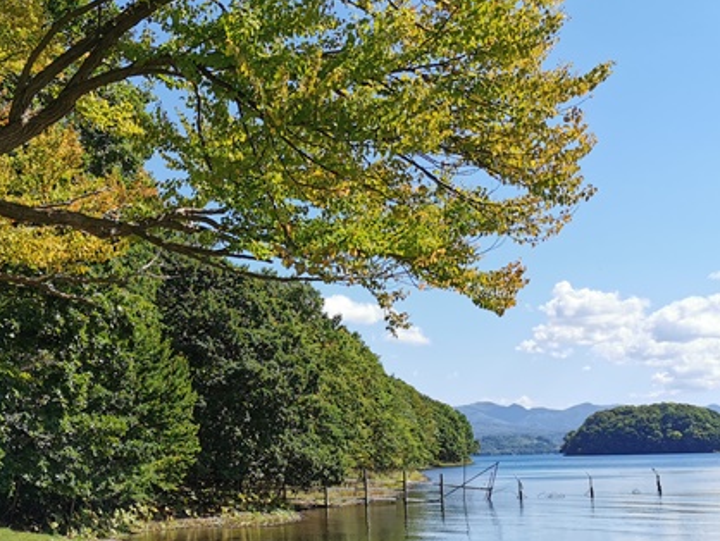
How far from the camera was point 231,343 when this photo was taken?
50.7m

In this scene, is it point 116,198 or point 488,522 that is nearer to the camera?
point 116,198

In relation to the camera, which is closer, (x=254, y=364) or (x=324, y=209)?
(x=324, y=209)

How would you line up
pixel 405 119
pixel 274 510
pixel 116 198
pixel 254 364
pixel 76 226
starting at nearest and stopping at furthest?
pixel 405 119 < pixel 76 226 < pixel 116 198 < pixel 254 364 < pixel 274 510

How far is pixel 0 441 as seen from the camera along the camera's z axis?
27585 mm

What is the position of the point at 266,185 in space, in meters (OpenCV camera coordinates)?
(-0.87, -0.78, 8.17)

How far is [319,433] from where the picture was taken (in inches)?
2558

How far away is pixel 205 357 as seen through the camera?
50.0 m

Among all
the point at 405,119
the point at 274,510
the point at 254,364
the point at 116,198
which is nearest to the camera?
the point at 405,119

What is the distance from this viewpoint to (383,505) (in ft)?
254

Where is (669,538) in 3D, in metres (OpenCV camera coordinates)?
(16.21, 14.29, 49.21)

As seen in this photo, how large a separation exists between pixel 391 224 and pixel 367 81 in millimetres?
1436

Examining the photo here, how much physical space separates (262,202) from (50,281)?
5673 millimetres

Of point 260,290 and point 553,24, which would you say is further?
point 260,290

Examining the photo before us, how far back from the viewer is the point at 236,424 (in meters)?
51.5

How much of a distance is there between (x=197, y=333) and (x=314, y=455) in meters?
12.6

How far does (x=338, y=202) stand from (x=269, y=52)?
173cm

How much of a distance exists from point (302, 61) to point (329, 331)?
73.0 metres

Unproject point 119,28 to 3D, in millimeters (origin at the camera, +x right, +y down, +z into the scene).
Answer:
(-2328, -2342, 8491)

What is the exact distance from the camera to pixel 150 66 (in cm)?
858

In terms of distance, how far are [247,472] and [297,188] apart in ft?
152

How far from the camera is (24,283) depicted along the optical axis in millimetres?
11850

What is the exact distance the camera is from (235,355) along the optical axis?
51070mm
